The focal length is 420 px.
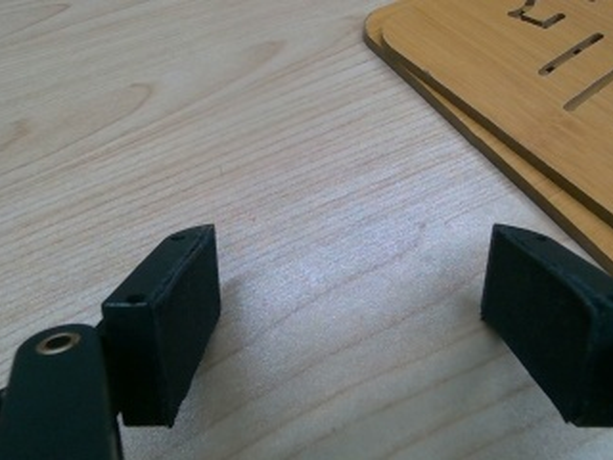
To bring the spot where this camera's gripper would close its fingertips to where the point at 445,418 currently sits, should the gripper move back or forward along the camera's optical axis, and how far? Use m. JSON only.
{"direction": "back", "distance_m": 0.019}

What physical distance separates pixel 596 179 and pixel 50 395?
0.139 m

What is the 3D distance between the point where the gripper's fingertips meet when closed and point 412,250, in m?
0.019

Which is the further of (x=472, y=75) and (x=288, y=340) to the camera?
(x=472, y=75)

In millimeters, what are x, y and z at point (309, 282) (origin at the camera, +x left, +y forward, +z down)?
(-1, 111, 14)

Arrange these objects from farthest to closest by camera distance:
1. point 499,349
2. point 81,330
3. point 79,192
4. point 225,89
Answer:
1. point 225,89
2. point 79,192
3. point 499,349
4. point 81,330

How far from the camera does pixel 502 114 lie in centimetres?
13.2

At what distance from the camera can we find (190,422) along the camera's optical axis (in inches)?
3.73

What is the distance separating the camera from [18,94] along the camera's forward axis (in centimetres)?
14.7

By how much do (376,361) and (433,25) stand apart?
0.123 metres

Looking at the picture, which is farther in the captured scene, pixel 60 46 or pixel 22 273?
pixel 60 46

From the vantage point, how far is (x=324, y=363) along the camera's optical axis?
10.1 cm

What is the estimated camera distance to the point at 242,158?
0.433 feet

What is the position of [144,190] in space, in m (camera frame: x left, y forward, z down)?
(0.049, 0.126, -0.012)

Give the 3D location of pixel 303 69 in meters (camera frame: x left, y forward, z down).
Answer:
(0.001, 0.151, -0.058)

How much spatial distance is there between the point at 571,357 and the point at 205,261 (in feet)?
0.217

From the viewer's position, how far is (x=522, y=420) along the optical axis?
0.306 ft

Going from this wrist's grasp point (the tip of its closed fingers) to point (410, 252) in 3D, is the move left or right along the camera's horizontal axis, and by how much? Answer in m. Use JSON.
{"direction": "right", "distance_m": 0.018}

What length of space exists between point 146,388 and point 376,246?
0.071 metres

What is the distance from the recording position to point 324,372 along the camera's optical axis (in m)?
0.100

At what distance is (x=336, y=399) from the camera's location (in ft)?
0.317

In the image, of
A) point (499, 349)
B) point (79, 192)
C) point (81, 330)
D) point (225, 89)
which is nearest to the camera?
point (81, 330)

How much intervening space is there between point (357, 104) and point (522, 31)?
2.71 inches

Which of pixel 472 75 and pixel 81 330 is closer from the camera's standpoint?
pixel 81 330

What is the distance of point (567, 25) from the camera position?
0.152 metres

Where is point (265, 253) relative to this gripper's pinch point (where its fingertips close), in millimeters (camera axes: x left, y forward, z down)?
(22, 2, -1)

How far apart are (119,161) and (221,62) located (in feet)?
0.176
